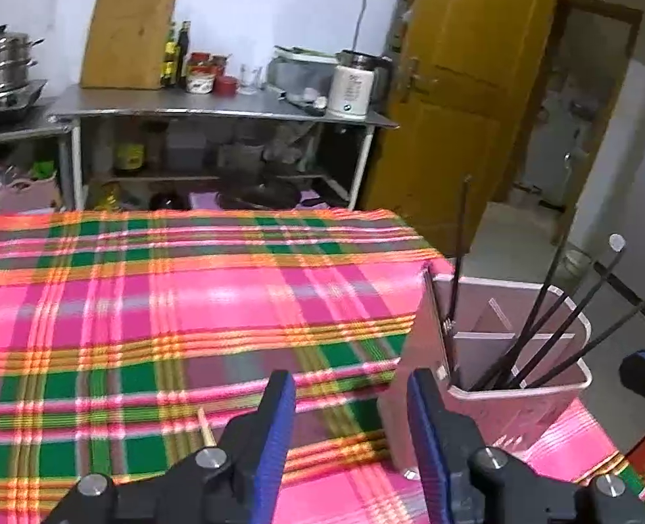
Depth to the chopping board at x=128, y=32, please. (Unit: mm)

Estimated at 1183 millimetres.

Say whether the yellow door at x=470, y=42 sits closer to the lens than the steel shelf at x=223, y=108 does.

no

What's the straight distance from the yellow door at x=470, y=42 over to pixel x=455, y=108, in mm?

Approximately 310 millimetres.

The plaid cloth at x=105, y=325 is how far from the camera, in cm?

About 36.8 centimetres from the camera.

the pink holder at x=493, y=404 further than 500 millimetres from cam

no

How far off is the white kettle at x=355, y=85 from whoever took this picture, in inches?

Roughly 50.2 inches from the viewpoint.

